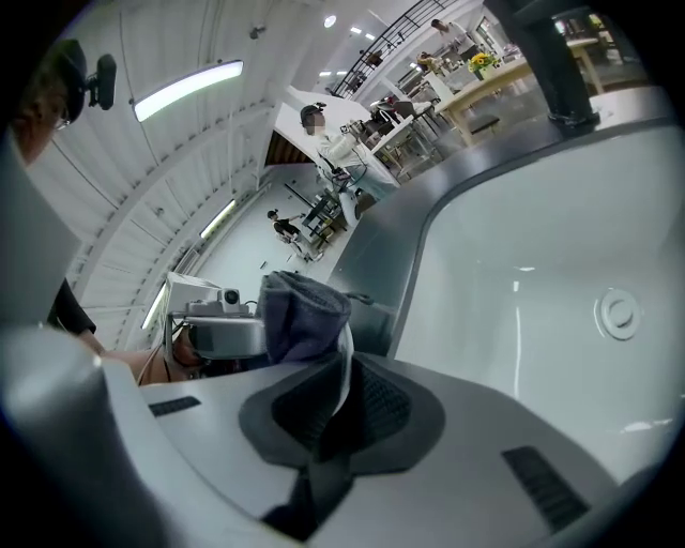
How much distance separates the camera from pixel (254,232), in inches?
175.6 in
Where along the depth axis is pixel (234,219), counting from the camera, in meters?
3.982 m
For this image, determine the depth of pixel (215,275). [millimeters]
3879 mm
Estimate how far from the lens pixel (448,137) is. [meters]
1.602 m
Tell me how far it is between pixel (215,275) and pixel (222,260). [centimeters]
46.7 cm
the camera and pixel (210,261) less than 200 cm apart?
no
